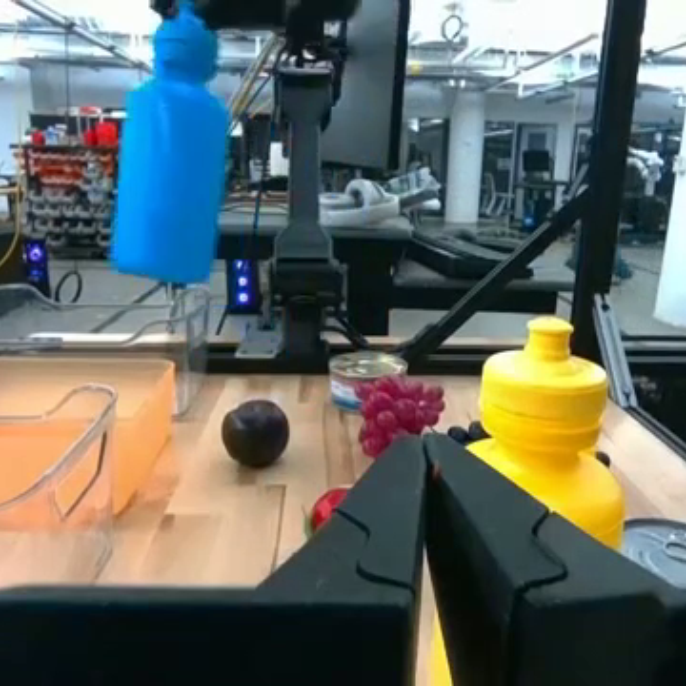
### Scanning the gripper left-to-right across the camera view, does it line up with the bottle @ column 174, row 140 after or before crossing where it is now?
before

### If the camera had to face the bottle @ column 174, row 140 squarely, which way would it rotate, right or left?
left

